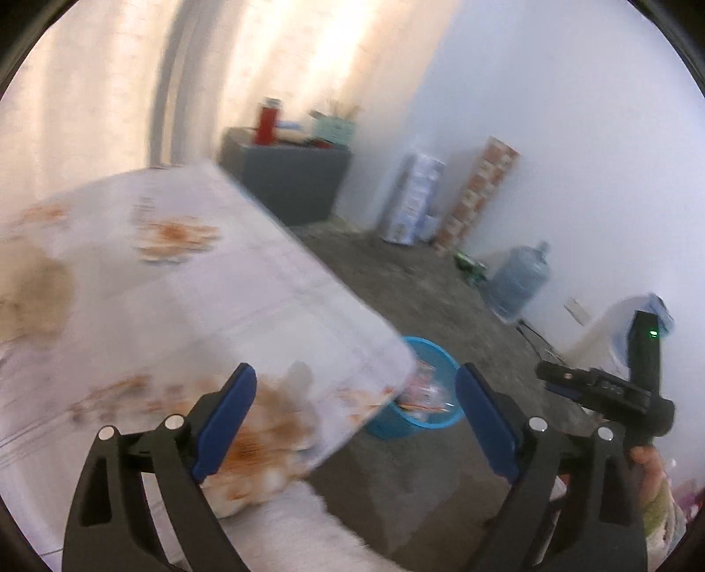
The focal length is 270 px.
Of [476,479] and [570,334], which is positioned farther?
[570,334]

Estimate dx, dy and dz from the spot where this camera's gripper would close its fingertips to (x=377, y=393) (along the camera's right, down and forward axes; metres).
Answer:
(0.025, 0.059, 0.115)

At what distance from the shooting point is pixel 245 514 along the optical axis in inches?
5.22

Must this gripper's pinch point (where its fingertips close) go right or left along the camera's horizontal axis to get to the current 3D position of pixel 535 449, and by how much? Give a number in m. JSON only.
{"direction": "right", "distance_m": 0.051}

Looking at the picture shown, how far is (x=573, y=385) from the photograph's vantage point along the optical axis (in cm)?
14.5

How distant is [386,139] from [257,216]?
3.464 feet

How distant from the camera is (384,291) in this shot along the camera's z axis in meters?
1.144

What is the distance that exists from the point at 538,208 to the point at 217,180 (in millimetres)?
1503

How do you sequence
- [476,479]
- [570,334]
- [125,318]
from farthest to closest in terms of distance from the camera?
1. [570,334]
2. [476,479]
3. [125,318]

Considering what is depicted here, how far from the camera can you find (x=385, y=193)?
1.369 m

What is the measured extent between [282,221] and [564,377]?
47.84 inches

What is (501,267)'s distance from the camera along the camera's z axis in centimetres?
135.9

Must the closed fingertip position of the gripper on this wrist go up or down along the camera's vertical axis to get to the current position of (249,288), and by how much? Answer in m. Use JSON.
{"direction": "up", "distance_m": 0.041}

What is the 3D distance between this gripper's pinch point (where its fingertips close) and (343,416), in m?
0.111

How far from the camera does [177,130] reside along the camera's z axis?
0.715 metres

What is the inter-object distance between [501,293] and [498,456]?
1.461 metres

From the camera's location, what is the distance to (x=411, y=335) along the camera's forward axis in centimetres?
101.1

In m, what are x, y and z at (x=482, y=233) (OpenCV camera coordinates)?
(0.784, -0.364, 1.478)

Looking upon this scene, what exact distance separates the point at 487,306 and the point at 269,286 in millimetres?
1364

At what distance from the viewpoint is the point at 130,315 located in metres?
0.200

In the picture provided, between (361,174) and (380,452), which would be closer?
(380,452)

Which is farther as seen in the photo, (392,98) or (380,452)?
(392,98)

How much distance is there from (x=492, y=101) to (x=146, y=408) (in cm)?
185.7

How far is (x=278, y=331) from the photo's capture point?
0.256 m

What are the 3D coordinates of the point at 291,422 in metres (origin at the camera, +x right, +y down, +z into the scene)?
(-0.048, 0.101, 0.193)

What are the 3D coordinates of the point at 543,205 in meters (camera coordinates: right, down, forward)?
(1.045, -0.485, 1.152)

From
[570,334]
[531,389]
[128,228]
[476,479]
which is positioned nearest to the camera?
[128,228]
